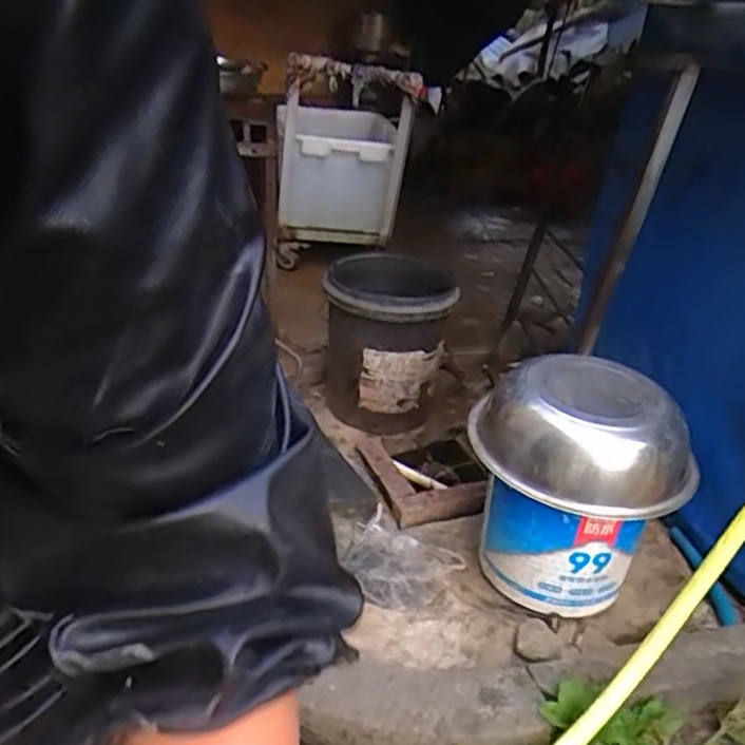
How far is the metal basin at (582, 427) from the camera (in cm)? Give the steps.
Edge pixels: (469, 414), (699, 481)
Actual size ~ 36.5 cm
Size in pixels = sqrt((699 - 469)**2 + (481 - 414)**2) = 240 px
Focal length ~ 700 px
Depth = focal length * actual size / size in pixels = 700 * 36.5 / 240 = 106.5 cm
